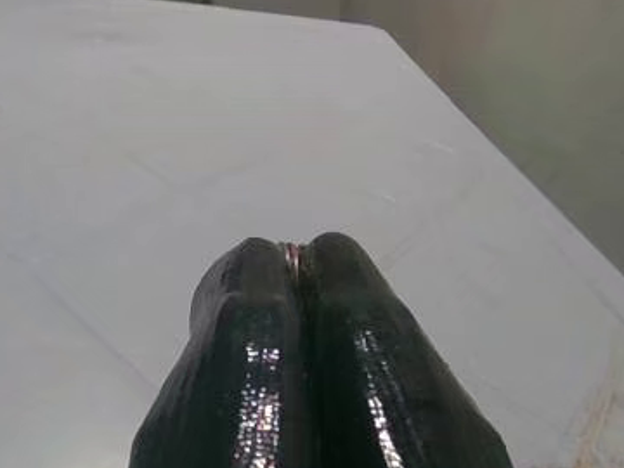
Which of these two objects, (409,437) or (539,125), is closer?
(409,437)

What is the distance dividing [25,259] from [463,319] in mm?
186

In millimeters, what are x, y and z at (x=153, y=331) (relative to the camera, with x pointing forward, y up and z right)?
(260, -37, -59)

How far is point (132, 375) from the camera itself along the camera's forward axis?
0.238 meters

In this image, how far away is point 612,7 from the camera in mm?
815

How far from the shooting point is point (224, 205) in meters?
0.362

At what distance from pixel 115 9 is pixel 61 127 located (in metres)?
0.445

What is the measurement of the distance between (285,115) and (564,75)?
0.487 m

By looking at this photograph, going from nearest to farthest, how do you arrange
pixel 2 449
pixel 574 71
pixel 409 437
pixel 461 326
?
pixel 409 437 < pixel 2 449 < pixel 461 326 < pixel 574 71

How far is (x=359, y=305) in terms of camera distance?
7.6 cm

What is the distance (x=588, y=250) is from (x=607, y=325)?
69 millimetres

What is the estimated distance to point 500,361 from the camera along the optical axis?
0.282 meters

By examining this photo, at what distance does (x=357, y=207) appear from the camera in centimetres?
38.6

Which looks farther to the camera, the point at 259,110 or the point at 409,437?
the point at 259,110

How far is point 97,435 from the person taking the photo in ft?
0.694

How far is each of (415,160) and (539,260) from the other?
5.08 inches

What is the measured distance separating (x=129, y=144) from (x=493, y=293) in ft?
0.723

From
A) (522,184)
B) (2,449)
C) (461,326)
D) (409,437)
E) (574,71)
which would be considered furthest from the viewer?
(574,71)

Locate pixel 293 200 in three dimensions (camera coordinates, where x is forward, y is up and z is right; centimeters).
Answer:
(38.2, 1.9, -1.0)

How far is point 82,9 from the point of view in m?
0.791

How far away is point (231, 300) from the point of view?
0.244ft

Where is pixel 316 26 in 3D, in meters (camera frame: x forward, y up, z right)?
(0.786, 0.230, 0.004)
